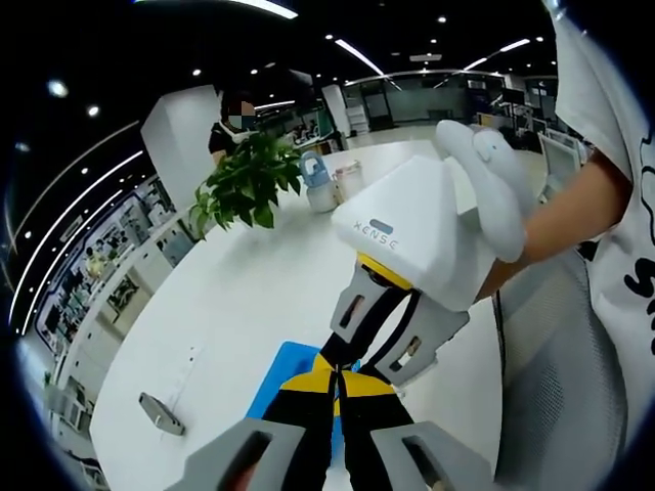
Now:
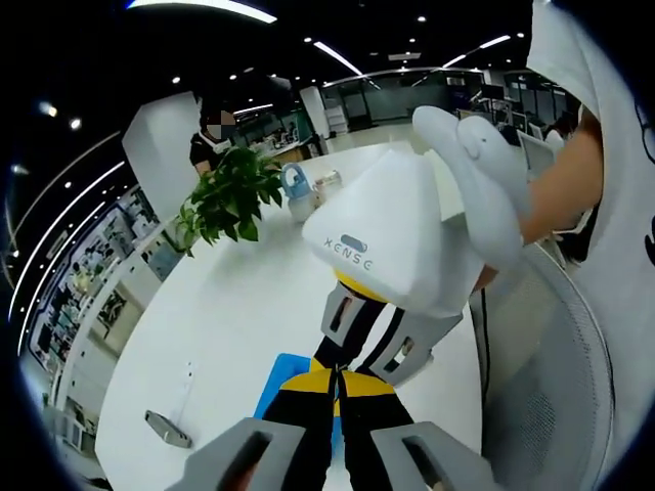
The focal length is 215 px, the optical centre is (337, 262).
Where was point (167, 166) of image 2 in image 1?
[186, 156]
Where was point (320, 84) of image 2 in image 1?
[342, 83]
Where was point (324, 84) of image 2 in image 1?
[346, 83]
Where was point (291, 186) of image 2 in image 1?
[310, 175]
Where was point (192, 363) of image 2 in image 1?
[195, 348]
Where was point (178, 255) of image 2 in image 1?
[193, 244]
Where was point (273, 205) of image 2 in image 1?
[291, 192]
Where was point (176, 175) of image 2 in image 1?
[194, 166]
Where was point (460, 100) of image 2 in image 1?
[480, 104]
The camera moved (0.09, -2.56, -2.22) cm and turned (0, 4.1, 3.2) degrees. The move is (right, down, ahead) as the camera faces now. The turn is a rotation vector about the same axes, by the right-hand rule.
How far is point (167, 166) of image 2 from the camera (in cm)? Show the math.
Same point in image 1: (186, 156)
Lens distortion: too large to triangulate
Estimated depth ≈ 191.7 cm
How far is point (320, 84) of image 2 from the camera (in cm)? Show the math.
Same point in image 1: (342, 83)
Lens distortion: too large to triangulate
Estimated depth ≈ 418.9 cm
